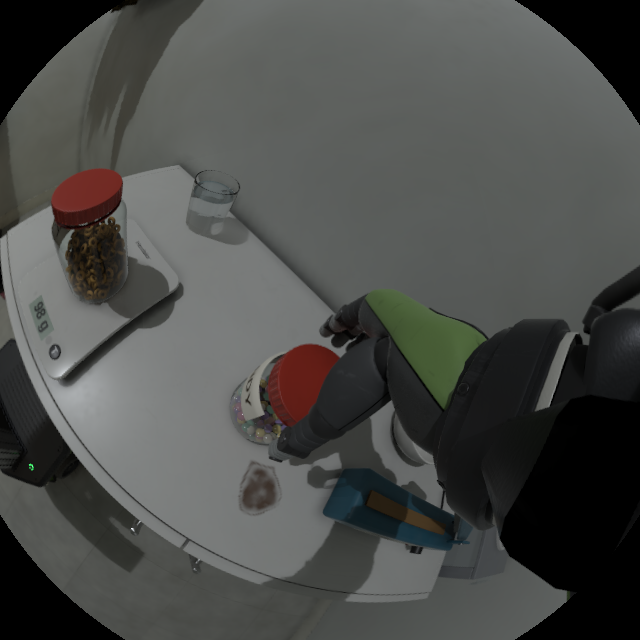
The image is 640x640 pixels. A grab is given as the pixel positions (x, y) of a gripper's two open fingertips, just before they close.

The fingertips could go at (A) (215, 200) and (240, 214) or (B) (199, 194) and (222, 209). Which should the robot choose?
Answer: A

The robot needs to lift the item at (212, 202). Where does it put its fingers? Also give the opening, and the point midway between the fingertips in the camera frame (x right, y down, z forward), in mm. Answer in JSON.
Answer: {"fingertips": [[185, 198], [235, 210]], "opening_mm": 89, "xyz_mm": [-176, -186, 299]}

